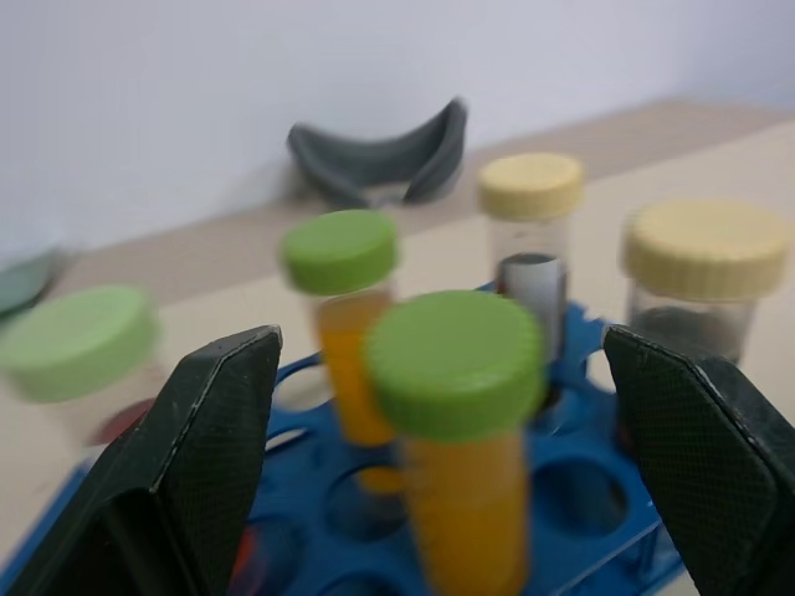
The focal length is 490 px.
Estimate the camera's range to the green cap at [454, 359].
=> ~8.9 cm.
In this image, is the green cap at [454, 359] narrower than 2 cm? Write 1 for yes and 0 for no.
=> 0
